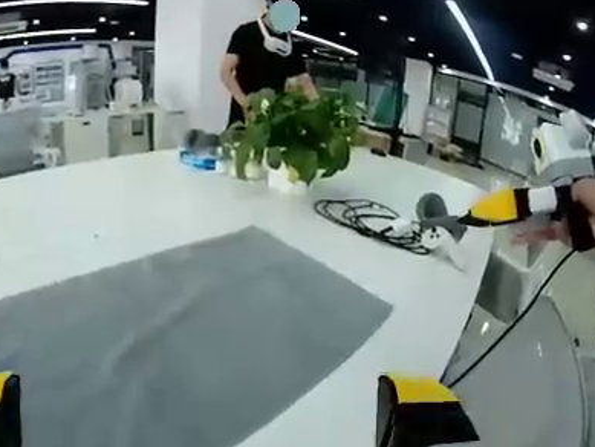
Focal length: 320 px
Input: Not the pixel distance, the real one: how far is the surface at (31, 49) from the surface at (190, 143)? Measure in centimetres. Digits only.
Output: 607.8
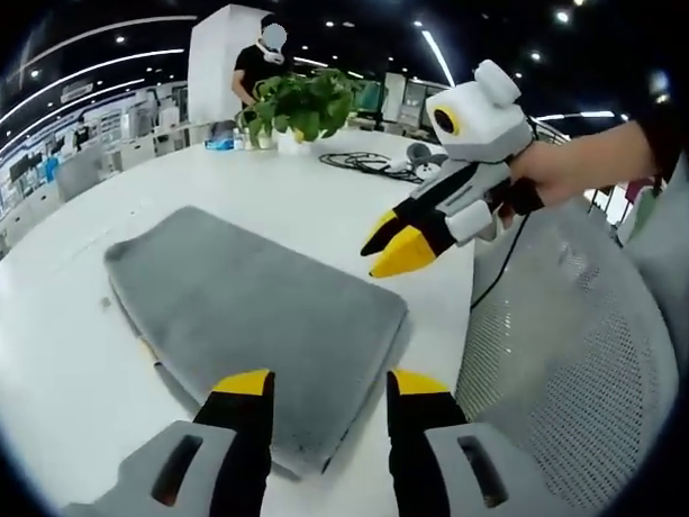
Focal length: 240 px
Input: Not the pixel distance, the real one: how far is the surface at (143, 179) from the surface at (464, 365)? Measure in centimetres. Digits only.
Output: 87.4
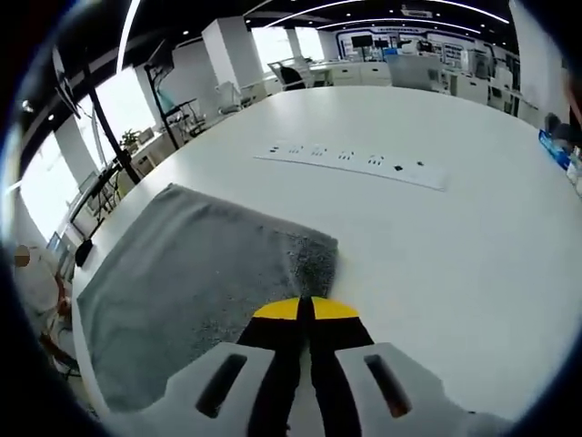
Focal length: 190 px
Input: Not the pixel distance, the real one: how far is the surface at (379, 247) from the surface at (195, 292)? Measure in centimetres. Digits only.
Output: 15.9
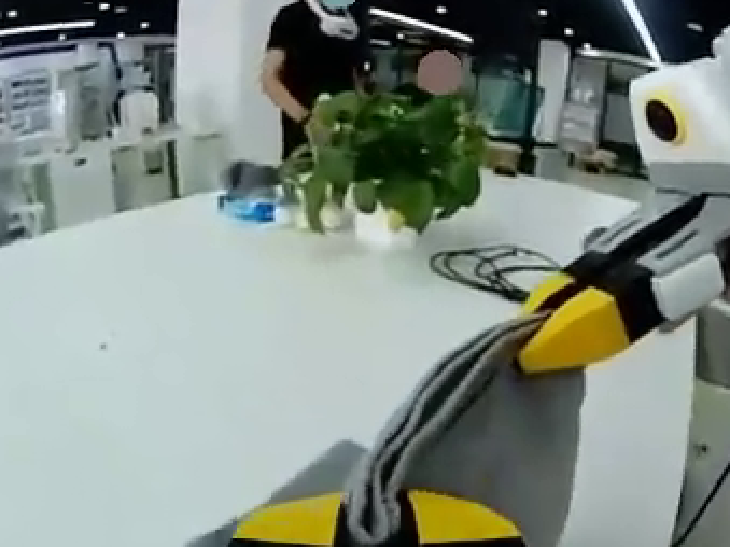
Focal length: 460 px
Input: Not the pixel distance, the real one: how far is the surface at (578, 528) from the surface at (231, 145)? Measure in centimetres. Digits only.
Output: 330.1
